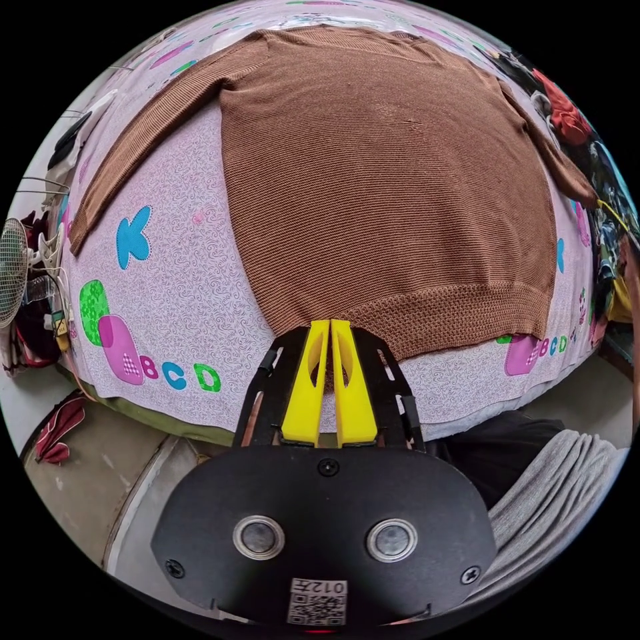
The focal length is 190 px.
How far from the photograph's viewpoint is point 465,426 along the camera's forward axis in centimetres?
23.3

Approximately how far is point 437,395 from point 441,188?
0.247 metres

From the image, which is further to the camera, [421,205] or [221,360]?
[221,360]

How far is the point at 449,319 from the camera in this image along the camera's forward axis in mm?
178

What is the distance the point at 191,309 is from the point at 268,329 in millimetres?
98

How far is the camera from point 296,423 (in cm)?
6.5

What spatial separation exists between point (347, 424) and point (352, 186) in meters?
0.187

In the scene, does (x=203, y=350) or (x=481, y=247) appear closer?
(x=481, y=247)

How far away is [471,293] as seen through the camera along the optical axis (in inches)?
6.61

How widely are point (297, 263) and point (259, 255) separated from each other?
0.120 feet

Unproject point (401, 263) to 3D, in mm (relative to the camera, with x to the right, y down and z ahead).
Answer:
(77, -60, 166)

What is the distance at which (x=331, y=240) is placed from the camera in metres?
0.162

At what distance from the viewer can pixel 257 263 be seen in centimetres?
16.3

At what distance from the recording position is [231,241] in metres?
0.165

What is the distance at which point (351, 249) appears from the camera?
0.164 meters

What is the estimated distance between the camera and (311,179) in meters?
0.144

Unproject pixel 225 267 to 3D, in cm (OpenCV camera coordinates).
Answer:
(-9.8, -5.9, 17.2)

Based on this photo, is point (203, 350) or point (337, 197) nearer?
point (337, 197)

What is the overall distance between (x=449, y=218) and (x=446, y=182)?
0.042m

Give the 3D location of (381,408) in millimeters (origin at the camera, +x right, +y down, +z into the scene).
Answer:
(25, 34, 69)

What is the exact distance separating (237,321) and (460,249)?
0.249 meters
